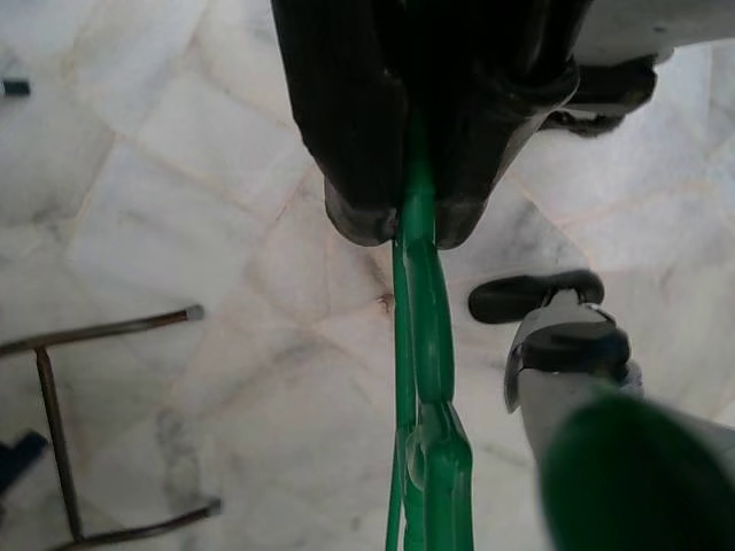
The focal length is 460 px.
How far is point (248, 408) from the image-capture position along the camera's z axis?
30.88 inches

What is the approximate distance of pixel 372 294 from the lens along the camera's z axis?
700 mm

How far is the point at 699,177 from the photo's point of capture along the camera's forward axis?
0.620 meters

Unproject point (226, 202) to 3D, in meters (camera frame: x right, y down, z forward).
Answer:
(-0.217, -0.121, 0.707)

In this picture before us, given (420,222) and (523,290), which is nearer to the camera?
(420,222)

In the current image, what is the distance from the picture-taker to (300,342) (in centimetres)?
73.7

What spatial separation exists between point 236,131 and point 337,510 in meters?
0.671

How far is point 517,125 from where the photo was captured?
0.061 m

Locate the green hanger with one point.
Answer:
(418, 343)

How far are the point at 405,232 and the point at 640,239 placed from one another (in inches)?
26.74

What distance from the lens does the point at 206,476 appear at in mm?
840

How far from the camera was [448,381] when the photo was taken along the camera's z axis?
0.068 m

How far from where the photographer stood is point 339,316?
717 mm

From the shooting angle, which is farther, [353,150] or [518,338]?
[518,338]

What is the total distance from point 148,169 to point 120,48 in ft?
0.594

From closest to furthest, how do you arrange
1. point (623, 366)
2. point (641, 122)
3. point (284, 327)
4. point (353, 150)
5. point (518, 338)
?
point (353, 150) → point (623, 366) → point (518, 338) → point (641, 122) → point (284, 327)

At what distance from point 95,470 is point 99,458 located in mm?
25

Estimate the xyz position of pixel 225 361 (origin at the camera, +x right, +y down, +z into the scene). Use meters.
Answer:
(-0.237, 0.133, 0.767)
